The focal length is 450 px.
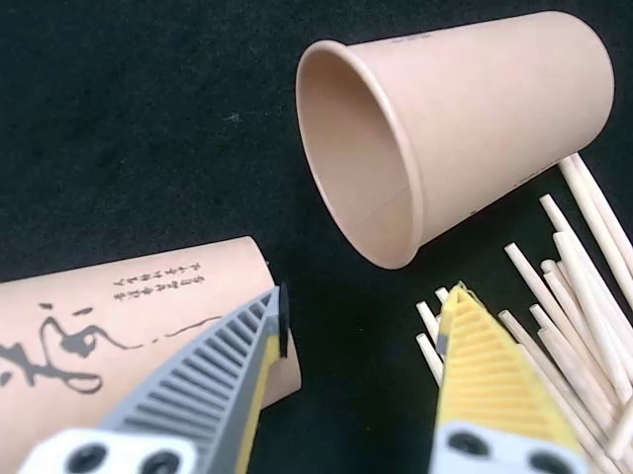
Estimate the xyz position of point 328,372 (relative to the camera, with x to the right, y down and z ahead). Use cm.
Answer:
(0.9, 5.5, 17.6)

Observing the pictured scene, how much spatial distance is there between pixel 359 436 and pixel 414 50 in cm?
13.9

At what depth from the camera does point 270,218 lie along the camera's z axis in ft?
0.594

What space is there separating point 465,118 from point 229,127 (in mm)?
100

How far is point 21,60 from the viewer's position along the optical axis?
0.179 m

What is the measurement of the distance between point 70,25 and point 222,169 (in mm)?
85

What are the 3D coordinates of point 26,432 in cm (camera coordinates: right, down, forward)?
(-6.2, 4.4, 9.9)

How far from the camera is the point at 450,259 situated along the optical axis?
0.610ft

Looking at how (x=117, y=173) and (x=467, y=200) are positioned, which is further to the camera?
(x=117, y=173)

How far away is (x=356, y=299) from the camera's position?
0.592 ft

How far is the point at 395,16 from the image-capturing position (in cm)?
19.8

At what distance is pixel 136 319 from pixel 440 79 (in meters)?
0.098

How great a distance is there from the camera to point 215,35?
0.188 meters

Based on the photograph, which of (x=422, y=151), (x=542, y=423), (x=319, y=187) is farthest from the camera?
(x=319, y=187)

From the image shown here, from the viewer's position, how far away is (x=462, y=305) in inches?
4.80

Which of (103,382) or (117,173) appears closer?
(103,382)

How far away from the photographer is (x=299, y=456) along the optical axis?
171mm

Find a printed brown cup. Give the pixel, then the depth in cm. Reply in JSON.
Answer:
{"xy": [119, 336], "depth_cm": 10.9}
